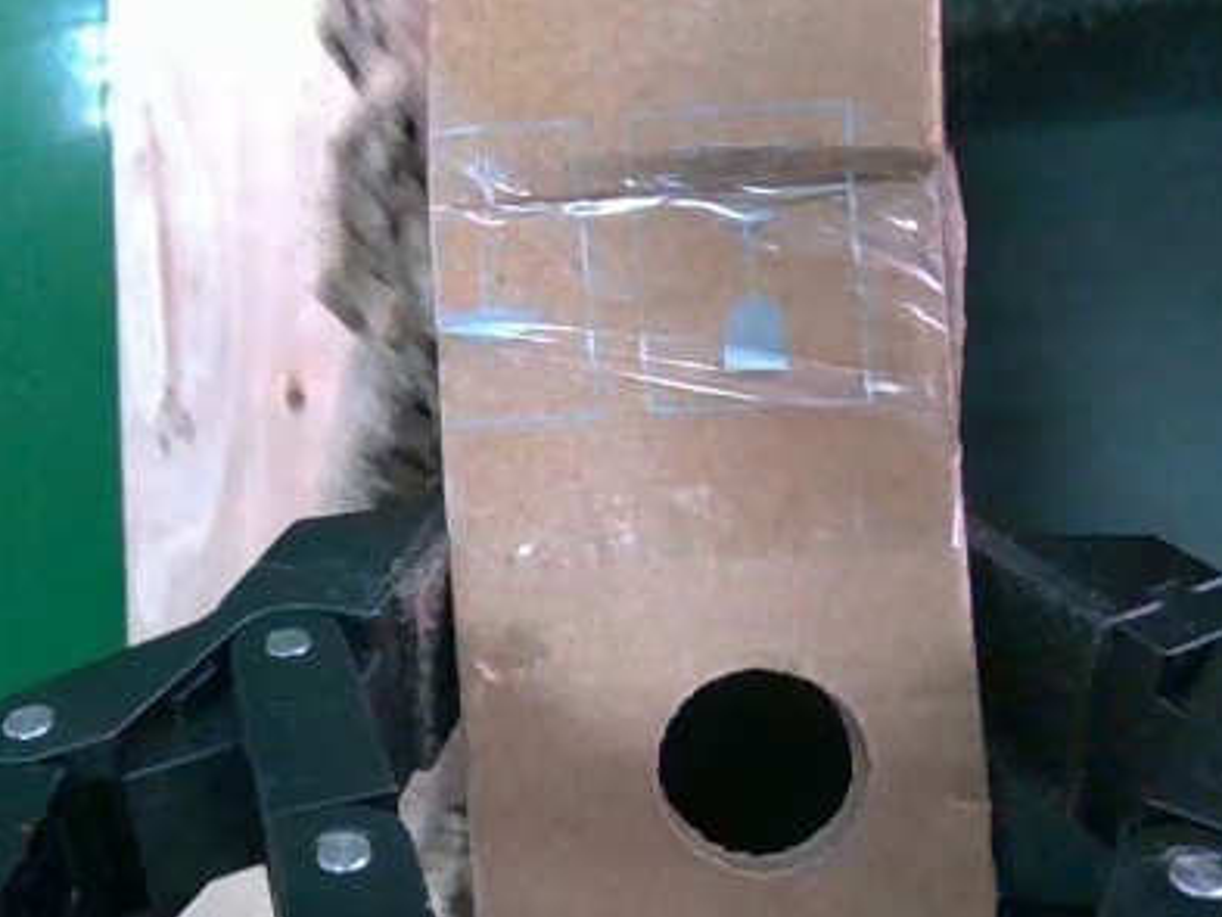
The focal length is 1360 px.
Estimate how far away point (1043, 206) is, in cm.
38.2
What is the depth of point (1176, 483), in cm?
37.3
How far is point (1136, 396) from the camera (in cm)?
37.5
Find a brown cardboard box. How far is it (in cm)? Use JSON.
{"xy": [701, 452], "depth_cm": 13.9}
